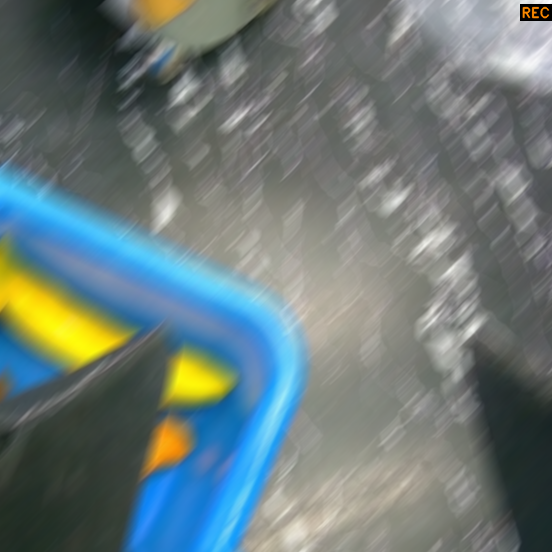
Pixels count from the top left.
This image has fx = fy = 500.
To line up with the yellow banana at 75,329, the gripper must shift left.
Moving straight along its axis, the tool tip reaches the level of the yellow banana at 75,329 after 9 centimetres.
